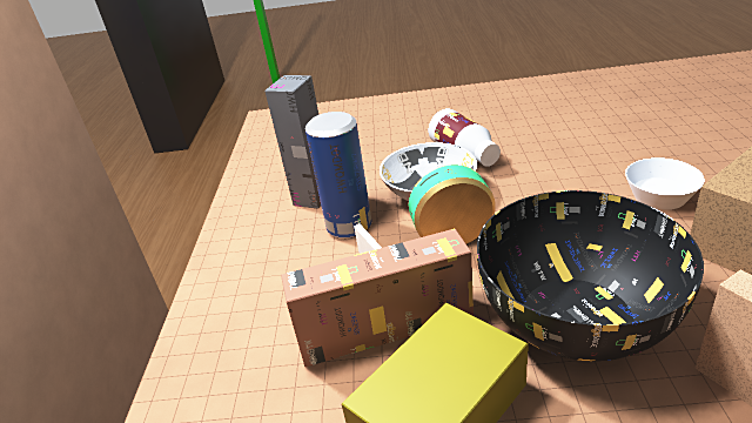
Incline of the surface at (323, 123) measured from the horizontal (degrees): 0°
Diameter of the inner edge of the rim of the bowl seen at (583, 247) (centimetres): 16.7 cm
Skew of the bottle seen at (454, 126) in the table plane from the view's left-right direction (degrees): 62°
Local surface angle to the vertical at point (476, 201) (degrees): 0°
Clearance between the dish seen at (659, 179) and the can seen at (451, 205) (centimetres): 15.7 cm
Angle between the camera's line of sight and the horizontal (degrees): 34°
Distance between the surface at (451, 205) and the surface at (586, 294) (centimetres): 15.0 cm
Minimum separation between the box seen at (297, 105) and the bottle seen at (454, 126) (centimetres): 15.3 cm
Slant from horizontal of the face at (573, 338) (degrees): 83°
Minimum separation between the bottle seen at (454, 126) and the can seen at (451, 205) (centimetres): 10.0 cm
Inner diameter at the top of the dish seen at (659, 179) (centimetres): 7.5 cm
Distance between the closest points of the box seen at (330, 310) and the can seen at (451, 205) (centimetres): 6.4 cm
